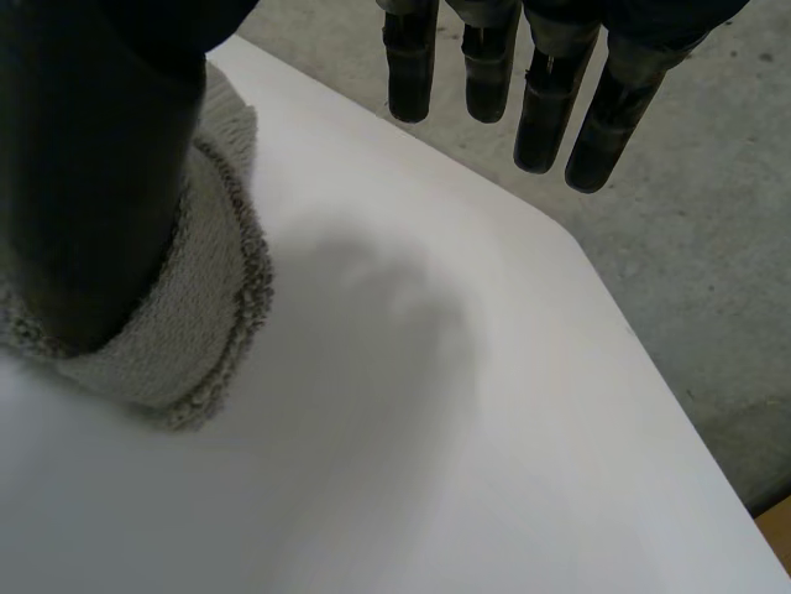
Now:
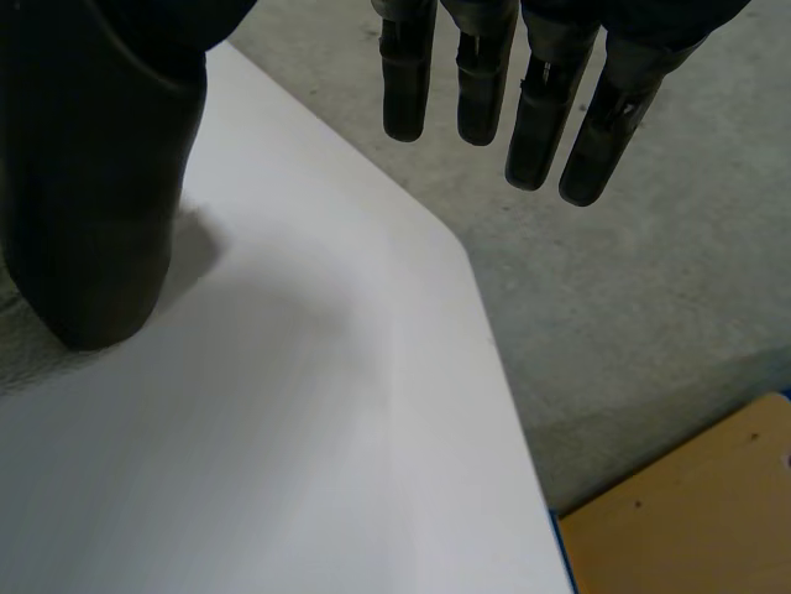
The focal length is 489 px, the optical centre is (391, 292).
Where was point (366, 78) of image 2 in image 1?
[440, 76]
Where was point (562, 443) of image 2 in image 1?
[720, 443]
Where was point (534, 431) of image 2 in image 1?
hidden
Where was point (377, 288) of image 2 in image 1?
[496, 286]
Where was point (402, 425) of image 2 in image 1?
[562, 437]
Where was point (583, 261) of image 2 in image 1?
[716, 229]
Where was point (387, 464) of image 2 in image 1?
[558, 488]
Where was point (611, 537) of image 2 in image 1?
out of view
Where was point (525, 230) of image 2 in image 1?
[640, 206]
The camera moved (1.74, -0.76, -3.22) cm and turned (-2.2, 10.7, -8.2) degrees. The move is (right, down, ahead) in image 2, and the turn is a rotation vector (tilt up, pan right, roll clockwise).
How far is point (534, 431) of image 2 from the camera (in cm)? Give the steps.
In image 1: hidden, so can't triangulate
Estimated depth ≈ 82.8 cm
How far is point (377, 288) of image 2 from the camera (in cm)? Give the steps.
In image 1: (496, 286)
Lens distortion: small
With the camera's turn undone = (496, 286) rotated by (2.2, -10.7, 8.2) degrees = (405, 276)
Shift in x = 405 − 377 = 28 px
Pixels from centre = 405 − 391 = 14 px
Depth = (focal length × move right − pixels from centre × move ahead) ÷ shift = (489 × 1.74 − 14 × (-3.22)) ÷ 28 = (850.86 − (-45.08)) ÷ 28 = 895.94 ÷ 28 = 32.0 cm
